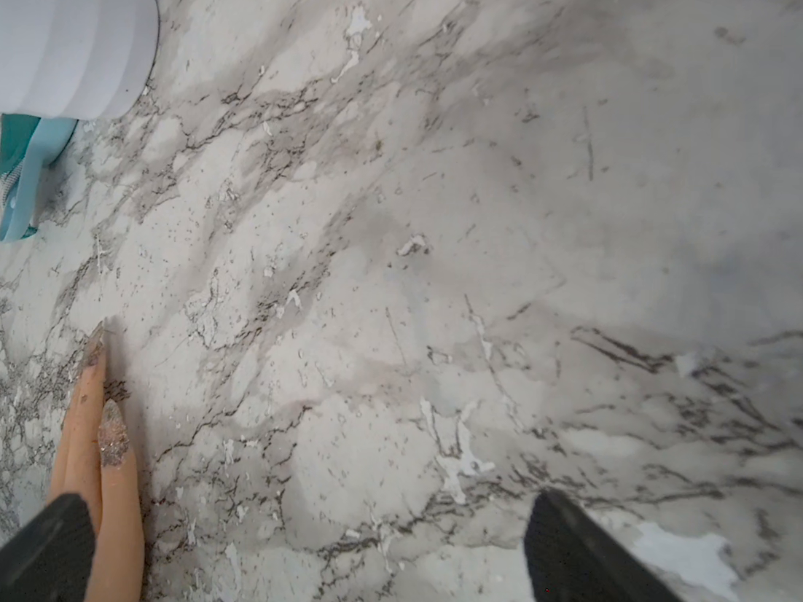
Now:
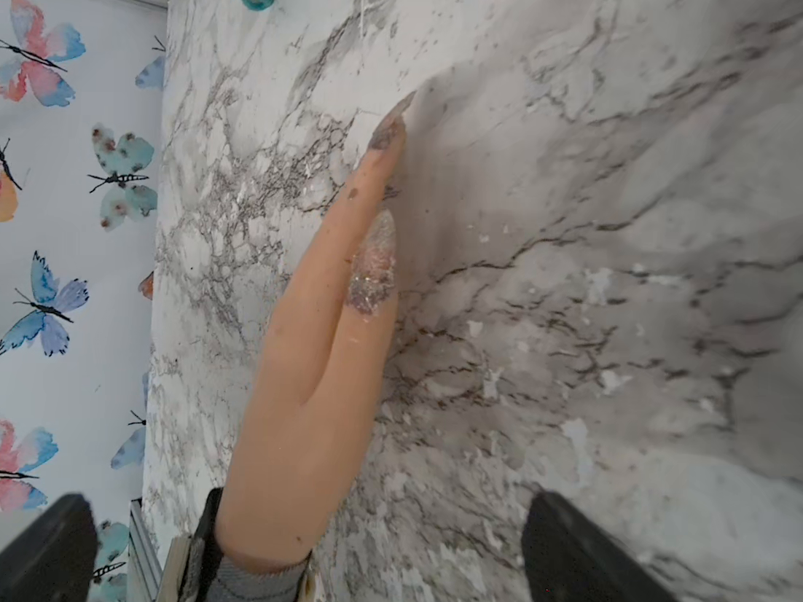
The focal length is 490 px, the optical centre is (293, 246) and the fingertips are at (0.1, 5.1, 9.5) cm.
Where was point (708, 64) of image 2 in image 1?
[251, 321]
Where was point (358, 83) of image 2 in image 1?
[99, 308]
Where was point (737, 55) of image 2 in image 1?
[259, 318]
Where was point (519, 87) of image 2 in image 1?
[184, 324]
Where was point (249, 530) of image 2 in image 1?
out of view
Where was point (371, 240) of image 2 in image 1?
[107, 419]
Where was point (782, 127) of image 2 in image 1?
[277, 357]
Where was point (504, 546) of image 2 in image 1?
out of view
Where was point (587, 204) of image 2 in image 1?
[219, 399]
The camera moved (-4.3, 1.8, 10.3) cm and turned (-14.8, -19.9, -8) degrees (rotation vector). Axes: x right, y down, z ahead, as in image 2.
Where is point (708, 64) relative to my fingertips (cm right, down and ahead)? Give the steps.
In image 1: (251, 321)
Lens distortion: small
Without the rotation = (251, 321) rotated by (14.8, 19.9, 8) degrees = (423, 199)
Parallax in x = 423 − 708 = -285 px
Pixels from centre = 423 − 293 = 130 px
Depth = (focal length × move right − pixels from centre × move ahead) / parallax = (490 × (-4.3) − 130 × 10.3) / (-285) = (-2107 − 1339) / (-285) = -3446 / (-285) = 12.1 cm
Right of the camera ≈ 10.3 cm
Down from the camera ≈ -4.2 cm
Offset = (right, down, depth) − fingertips = (10.3, -4.2, 12.1) − (0.1, 5.1, 9.5) = (10.2, -9.3, 2.6) cm
Between the fingers? no
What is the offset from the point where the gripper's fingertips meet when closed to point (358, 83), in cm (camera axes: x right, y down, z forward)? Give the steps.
In image 1: (99, 308)
Lens distortion: small, but non-square pixels can throw off triangulation
Depth by eye ≈ 26.3 cm
Right of the camera ≈ 3.4 cm
Down from the camera ≈ -8.2 cm
Offset = (right, down, depth) − fingertips = (3.4, -8.2, 26.3) − (0.1, 5.1, 9.5) = (3.3, -13.3, 16.8) cm
Between the fingers? no
